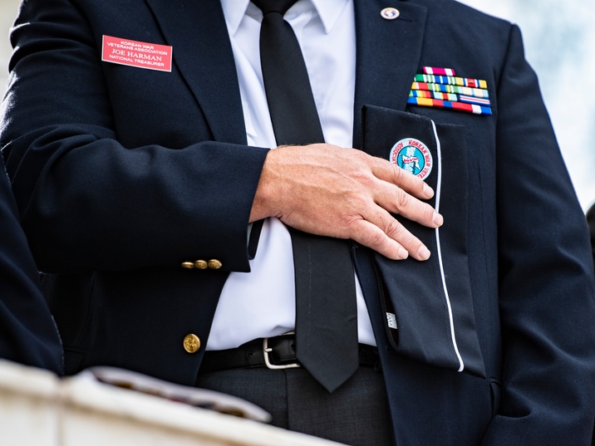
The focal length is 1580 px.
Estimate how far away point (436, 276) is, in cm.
164.9
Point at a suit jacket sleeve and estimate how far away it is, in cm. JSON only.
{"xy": [541, 299], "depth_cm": 170.9}
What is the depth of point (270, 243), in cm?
159.9
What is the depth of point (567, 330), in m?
1.703
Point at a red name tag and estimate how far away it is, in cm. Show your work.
Position in the image: (137, 54)
Opposite edges: (103, 47), (172, 61)
Size in the image = √((172 − 103)² + (61 − 47)²) = 70 px
Physical size ≈ 7.5 cm
Depth = focal length × physical size / size in the image = 1580 × 7.5 / 70 = 169.3 cm
